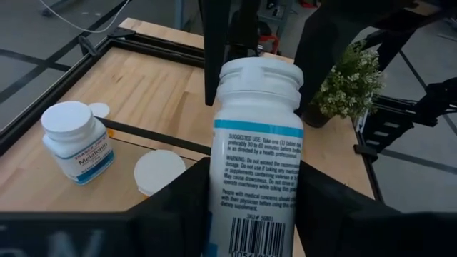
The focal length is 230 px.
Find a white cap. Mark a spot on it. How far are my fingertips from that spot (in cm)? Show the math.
Where the fingertips would meet: pixel (251, 170), depth ~ 11.0 cm
White cap: pixel (161, 166), depth ~ 21.1 cm
Forward = object depth - fingertip depth = 21.1 - 11.0 = 10.1 cm
Right of the fingertips ~ -7.3 cm
Down from the fingertips ~ 1.4 cm
Distance = sqrt(forward**2 + right**2 + down**2) = sqrt(10.1**2 + (-7.3)**2 + 1.4**2) = 12.5 cm
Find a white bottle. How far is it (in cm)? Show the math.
Position in the image: (255, 150)
Edges: (211, 154), (299, 163)
Apparent size = sqrt((299 - 211)**2 + (163 - 154)**2) = 88 px
Actual size ~ 3.3 cm
Distance from the camera = focal length * actual size / apparent size = 230 * 3.3 / 88 = 8.6 cm
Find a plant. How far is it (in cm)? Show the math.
Position in the image: (353, 84)
Edges: (334, 115), (374, 51)
Apparent size = sqrt((374 - 334)**2 + (115 - 51)**2) = 75 px
Actual size ~ 14.6 cm
Distance from the camera = focal length * actual size / apparent size = 230 * 14.6 / 75 = 44.8 cm
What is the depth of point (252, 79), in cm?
9.2
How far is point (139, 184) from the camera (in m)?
0.197
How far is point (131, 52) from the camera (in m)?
0.666
